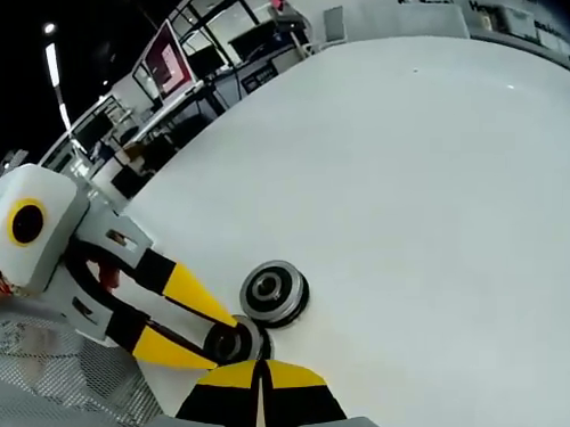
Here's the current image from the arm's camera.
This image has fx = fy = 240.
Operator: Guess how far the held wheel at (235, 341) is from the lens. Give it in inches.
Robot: About 4.9 in from the camera.
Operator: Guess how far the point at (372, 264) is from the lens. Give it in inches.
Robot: About 5.8 in from the camera.
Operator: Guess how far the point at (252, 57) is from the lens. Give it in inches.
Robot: About 74.9 in from the camera.
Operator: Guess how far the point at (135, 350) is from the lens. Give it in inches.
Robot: About 4.0 in from the camera.
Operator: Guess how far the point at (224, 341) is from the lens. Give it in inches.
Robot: About 5.0 in from the camera.
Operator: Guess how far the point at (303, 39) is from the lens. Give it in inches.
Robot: About 75.9 in from the camera.
